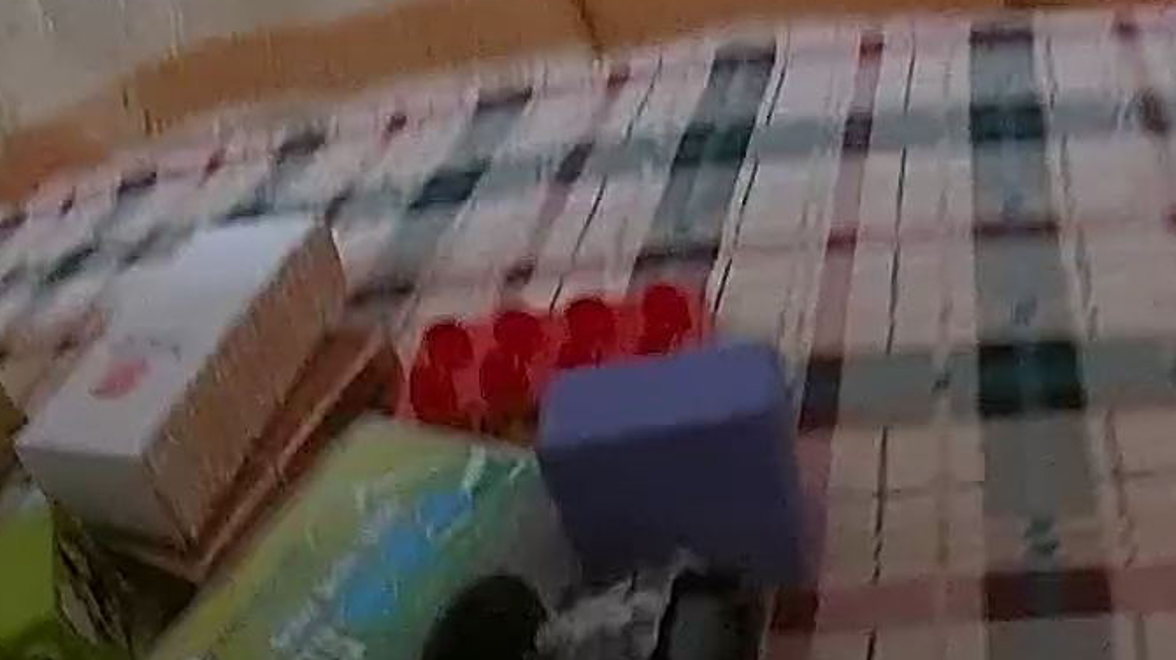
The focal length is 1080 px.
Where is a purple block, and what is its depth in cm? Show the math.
Pixel: (674, 476)
Edge pixels: (552, 501), (797, 457)
Size in pixels = √((797 − 552)² + (501 − 457)²) = 249 px
True size ≈ 3.9 cm
Distance from the camera = focal length × true size ÷ size in pixels = 1080 × 3.9 ÷ 249 = 16.9 cm
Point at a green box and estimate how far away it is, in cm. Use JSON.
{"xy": [358, 599], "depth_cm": 17.0}
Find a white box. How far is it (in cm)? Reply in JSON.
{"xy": [183, 388], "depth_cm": 20.0}
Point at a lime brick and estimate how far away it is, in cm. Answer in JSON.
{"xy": [16, 634], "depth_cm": 17.7}
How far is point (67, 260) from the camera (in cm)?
37.9
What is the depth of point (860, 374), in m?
0.217
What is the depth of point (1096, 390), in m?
0.197
